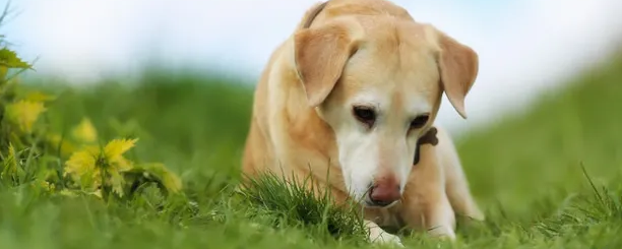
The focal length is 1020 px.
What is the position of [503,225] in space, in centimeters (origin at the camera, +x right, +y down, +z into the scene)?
(85, 44, 453)

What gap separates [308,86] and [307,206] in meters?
0.47

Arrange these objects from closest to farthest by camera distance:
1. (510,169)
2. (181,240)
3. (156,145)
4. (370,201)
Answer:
1. (181,240)
2. (370,201)
3. (156,145)
4. (510,169)

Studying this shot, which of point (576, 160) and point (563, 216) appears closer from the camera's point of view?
point (563, 216)

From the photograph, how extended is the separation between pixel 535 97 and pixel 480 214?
5056mm

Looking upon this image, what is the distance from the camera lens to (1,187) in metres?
3.63

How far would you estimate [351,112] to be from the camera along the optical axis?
4.00m

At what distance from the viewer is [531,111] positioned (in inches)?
391

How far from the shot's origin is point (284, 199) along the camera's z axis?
3.96 metres

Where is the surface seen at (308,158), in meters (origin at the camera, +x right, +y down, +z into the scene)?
(-0.01, 0.14, 4.31)

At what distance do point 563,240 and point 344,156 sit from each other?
90 cm

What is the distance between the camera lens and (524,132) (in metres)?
9.36

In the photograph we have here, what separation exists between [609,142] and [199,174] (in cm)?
384

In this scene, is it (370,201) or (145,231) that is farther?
(370,201)

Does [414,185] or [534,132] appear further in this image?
[534,132]

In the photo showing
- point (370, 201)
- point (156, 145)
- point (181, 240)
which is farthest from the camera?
point (156, 145)

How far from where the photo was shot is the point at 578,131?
861cm

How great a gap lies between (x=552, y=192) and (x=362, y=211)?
2.08 meters

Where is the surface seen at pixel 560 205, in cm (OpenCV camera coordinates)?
(116, 38, 477)

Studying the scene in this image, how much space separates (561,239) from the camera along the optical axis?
3858 millimetres

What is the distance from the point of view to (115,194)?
4.17m

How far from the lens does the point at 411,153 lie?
410cm

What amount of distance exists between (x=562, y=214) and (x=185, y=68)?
480cm
